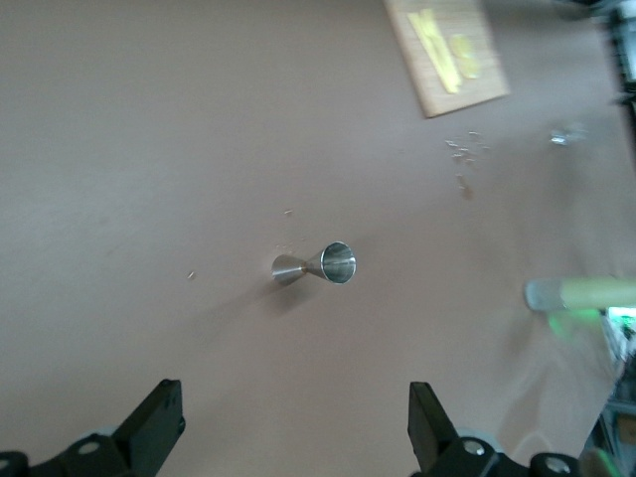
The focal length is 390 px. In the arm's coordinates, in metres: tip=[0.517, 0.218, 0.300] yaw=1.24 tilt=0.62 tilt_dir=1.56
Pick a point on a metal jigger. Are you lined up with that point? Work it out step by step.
Metal jigger: pixel (334, 263)
Where the gripper would land if it went straight down: (155, 325)
Error right in the image ≈ 0.167 m
Error up in the image ≈ 0.064 m
Image right, in the arm's axes = (cos(yaw), sin(yaw)) = (cos(1.24), sin(1.24)) = (0.325, 0.946)
Image up, in the arm's axes = (-sin(yaw), cos(yaw)) = (-0.946, 0.325)
Move = error right × image right + error up × image up = 0.167 × (0.325, 0.946) + 0.064 × (-0.946, 0.325) = (-0.006, 0.179) m
Goal = tip + move = (0.517, 0.218) + (-0.006, 0.179) = (0.511, 0.397) m
Distance to move = √((-0.006)² + 0.179²) = 0.179 m
Lined up (within 0.02 m)? 0.179 ≥ 0.02, so no
